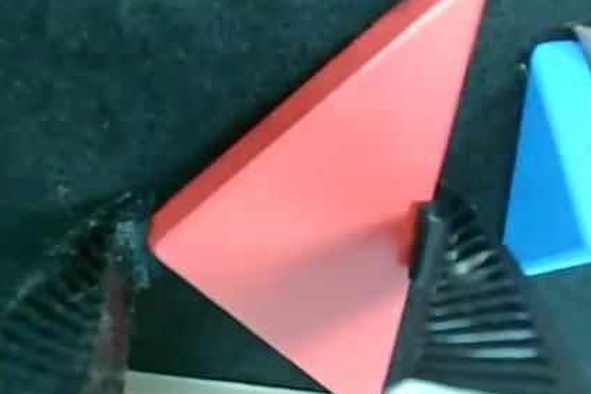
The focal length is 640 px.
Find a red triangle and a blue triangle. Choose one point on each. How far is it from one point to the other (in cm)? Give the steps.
Red triangle: at (335, 203), depth ≈ 11.6 cm
Blue triangle: at (567, 161), depth ≈ 11.5 cm
Offset across the image ≈ 4.2 cm
Depth offset = 11.6 - 11.5 = 0.1 cm
Total distance = √(offset across the image² + depth offset²) = √(4.2² + 0.1²) = 4.2 cm
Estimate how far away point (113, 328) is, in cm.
10.0
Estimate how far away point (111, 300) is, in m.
0.101
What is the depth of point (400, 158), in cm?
11.5
